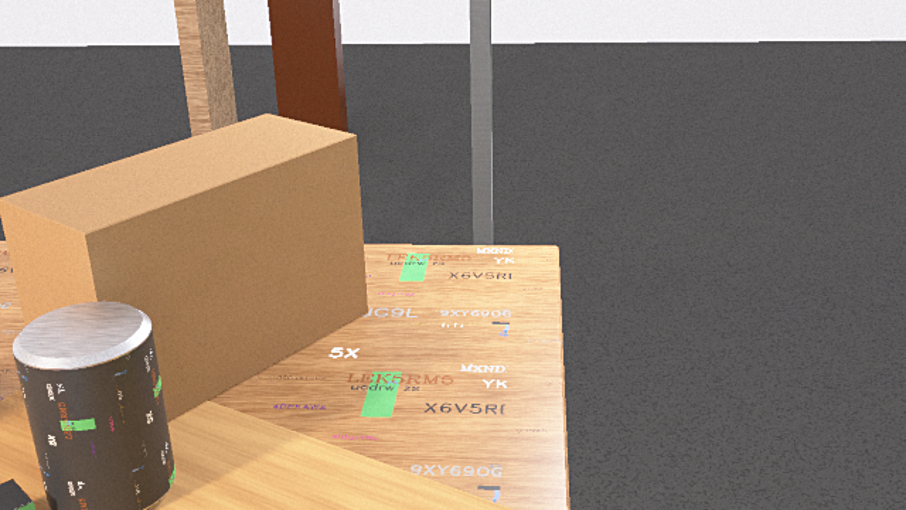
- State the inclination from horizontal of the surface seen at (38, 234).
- Approximately 90°.
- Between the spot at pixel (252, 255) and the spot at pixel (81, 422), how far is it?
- Approximately 186 millimetres.
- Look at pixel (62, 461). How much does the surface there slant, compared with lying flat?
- Approximately 90°.
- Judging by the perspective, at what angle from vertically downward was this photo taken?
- Approximately 66°.
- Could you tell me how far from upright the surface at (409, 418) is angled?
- Approximately 90°.
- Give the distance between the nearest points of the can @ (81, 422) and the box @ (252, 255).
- Approximately 7 millimetres.
